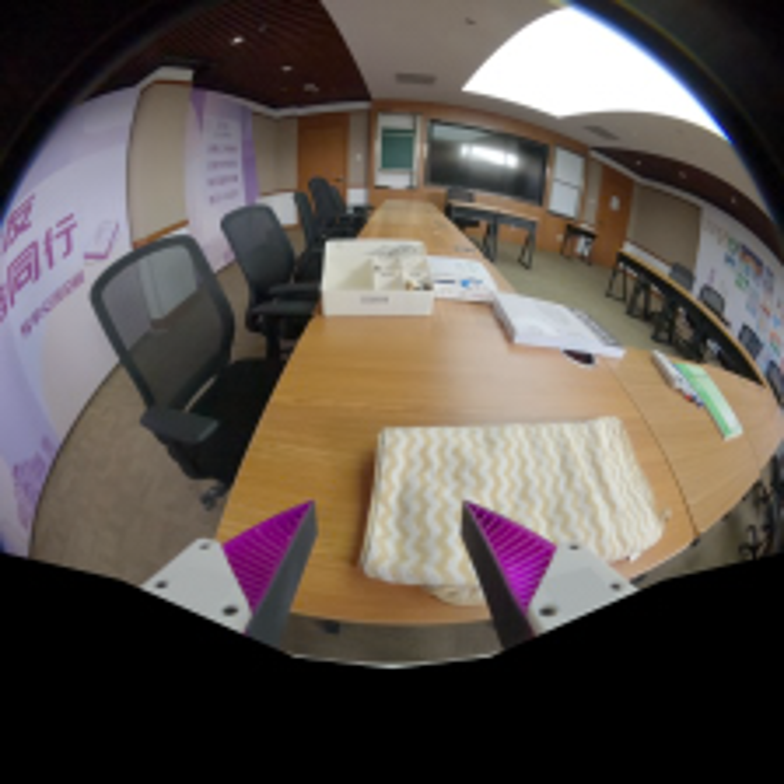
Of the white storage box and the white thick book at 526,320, the white storage box is taller.
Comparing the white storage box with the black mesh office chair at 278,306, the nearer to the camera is the white storage box.
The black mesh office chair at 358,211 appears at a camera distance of 249.4 centimeters.
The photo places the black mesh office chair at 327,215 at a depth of 221.6 centimeters.
